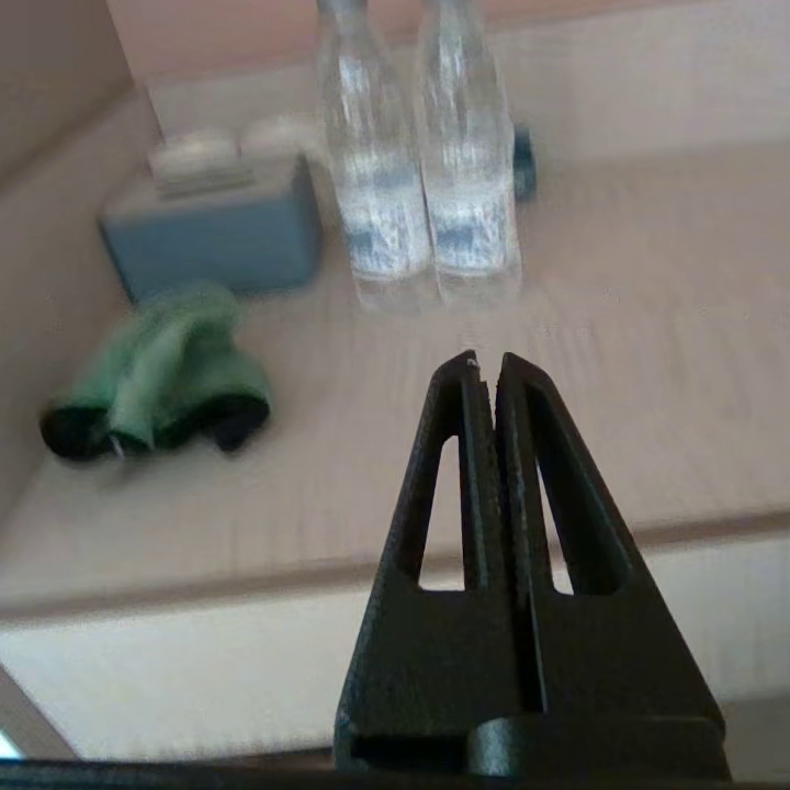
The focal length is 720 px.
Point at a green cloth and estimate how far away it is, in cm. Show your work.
Location: (171, 387)
Edges: (42, 428), (246, 355)
Size in pixels = √((246 - 42)² + (428 - 355)²) = 217 px
Physical size ≈ 13.2 cm
Distance from the camera = focal length × physical size / size in pixels = 720 × 13.2 / 217 = 43.8 cm
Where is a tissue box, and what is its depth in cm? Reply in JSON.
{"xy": [225, 228], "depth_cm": 57.8}
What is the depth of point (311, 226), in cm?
61.8
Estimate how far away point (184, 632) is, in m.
0.379
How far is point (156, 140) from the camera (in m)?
0.705
